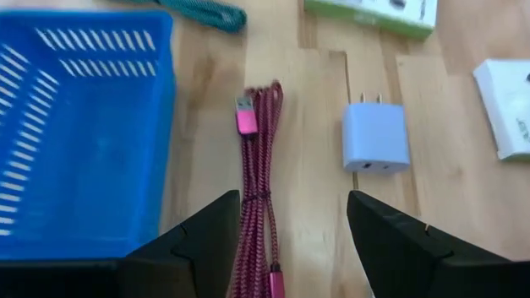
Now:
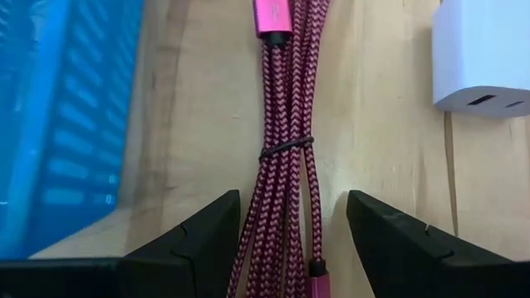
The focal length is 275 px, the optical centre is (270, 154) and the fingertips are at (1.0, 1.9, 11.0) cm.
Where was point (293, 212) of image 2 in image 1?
[259, 238]
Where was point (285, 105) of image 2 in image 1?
[254, 172]
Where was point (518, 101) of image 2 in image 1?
[386, 166]
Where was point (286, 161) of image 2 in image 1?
[255, 205]
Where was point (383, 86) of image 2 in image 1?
[315, 156]
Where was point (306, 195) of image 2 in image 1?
[267, 226]
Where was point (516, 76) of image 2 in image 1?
[385, 152]
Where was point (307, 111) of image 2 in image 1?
[266, 176]
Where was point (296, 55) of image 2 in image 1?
[260, 144]
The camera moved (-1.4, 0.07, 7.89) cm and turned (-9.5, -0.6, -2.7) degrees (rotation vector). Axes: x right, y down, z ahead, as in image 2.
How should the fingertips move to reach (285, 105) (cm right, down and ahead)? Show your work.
In image 1: (254, 172)
Lens distortion: small
Corrected for the turn = (254, 172) rotated by (9.5, 0.6, 2.7) degrees = (257, 126)
Shift in x = 257 - 285 = -28 px
Pixels from centre = 257 - 270 = -13 px
Depth = (focal length · move right - pixels from centre · move ahead) / shift = (275 · (-1.4) - (-13) · 7.89) / (-28) = (-385 - (-102.57)) / (-28) = -282.43 / (-28) = 10.1 cm
Right of the camera = (x - centre x) · depth / focal length = (285 - 270) · 10.1 / 275 = 0.6 cm
Down from the camera = (y - centre y) · depth / focal length = (105 - 154) · 10.1 / 275 = -1.8 cm
From the fingertips = (right, down, depth) - fingertips = (0.6, -1.8, 10.1) - (1.0, 1.9, 11.0) = (-0.4, -3.7, -0.9) cm
Is that point where the fingertips would close? no
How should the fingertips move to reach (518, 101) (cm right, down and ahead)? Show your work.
In image 1: (386, 166)
Lens distortion: small
Corrected for the turn = (386, 166) rotated by (9.5, 0.6, 2.7) degrees = (390, 126)
Shift in x = 390 - 518 = -128 px
Pixels from centre = 390 - 270 = 120 px
Depth = (focal length · move right - pixels from centre · move ahead) / shift = (275 · (-1.4) - 120 · 7.89) / (-128) = (-385 - 946.8) / (-128) = -1331.8 / (-128) = 10.4 cm
Right of the camera = (x - centre x) · depth / focal length = (518 - 270) · 10.4 / 275 = 9.4 cm
Down from the camera = (y - centre y) · depth / focal length = (101 - 154) · 10.4 / 275 = -2.0 cm
From the fingertips = (right, down, depth) - fingertips = (9.4, -2.0, 10.4) - (1.0, 1.9, 11.0) = (8.4, -3.9, -0.6) cm
Is that point where the fingertips would close? no
